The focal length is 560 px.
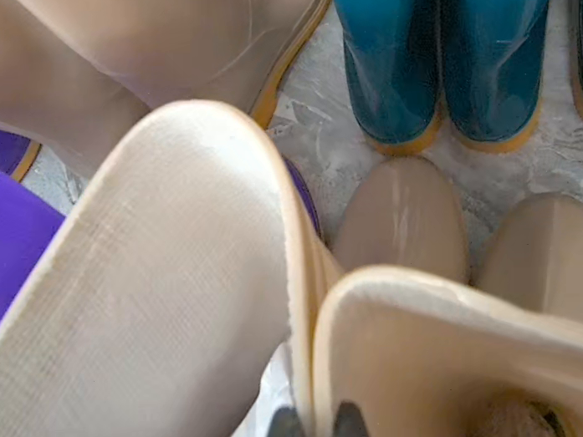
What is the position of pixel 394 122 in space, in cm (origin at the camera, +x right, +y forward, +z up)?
(6.5, 34.6, 5.8)

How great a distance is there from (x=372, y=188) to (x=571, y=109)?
14.8cm

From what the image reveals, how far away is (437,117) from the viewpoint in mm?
372

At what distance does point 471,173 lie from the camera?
37.7 cm

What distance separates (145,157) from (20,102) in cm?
26.2

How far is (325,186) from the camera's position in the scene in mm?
410

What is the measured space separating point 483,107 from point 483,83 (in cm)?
3.1

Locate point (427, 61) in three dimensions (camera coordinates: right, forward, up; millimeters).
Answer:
(75, 296, 82)

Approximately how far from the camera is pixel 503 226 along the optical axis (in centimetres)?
33.6

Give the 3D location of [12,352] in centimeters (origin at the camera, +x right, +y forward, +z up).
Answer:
(-5.9, 12.8, -2.5)

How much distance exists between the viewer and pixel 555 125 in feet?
1.20

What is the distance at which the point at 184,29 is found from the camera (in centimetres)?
31.2

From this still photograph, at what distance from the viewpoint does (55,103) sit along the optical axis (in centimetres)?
36.6

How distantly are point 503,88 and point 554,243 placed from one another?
3.25 inches

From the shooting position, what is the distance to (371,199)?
358mm

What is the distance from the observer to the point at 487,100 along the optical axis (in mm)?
303
